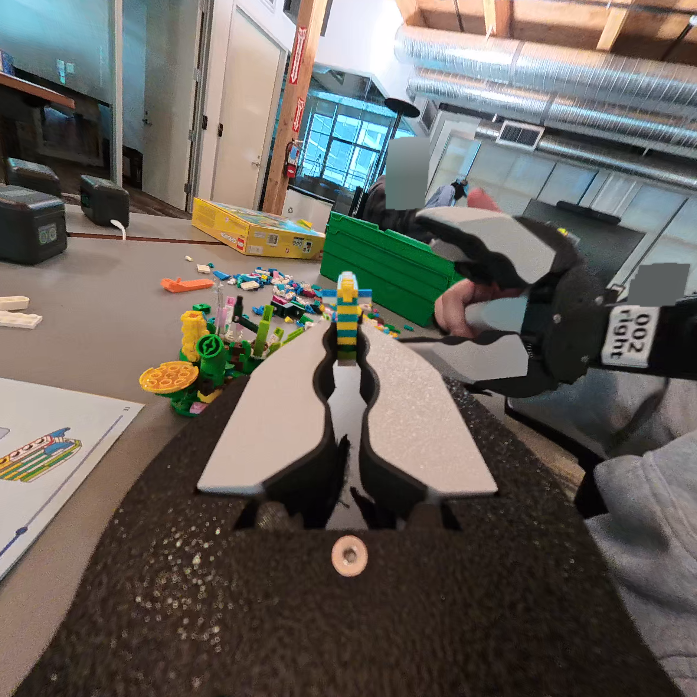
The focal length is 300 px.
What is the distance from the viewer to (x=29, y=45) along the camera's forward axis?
96.00 inches

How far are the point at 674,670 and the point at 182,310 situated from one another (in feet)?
1.359

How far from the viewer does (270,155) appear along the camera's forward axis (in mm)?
4868

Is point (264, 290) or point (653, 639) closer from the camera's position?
point (653, 639)

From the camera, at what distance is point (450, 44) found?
12.341 feet

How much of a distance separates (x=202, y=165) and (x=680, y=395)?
4.998 m

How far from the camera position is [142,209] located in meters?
3.456

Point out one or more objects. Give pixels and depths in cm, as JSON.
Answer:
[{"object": "yellow cardboard box", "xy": [252, 231], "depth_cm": 58.2}, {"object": "green plastic bin", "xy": [379, 269], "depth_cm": 58.3}, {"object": "grey worktop", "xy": [86, 339], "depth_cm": 23.5}, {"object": "white instruction sheet", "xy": [48, 454], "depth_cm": 15.1}]

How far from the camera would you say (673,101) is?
125.42 inches

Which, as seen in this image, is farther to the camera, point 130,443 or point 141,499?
point 130,443

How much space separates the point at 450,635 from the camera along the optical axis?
0.137ft

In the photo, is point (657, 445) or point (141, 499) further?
point (657, 445)

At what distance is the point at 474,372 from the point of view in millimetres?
170

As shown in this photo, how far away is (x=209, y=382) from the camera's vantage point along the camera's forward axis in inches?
7.69

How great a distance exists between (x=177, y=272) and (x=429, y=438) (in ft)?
1.450

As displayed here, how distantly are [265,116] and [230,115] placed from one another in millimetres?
676

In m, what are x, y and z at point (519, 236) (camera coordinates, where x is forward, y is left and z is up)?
(0.169, -0.097, 0.063)

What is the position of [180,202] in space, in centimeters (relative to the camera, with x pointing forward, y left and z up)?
(416.9, 234.3, 204.7)
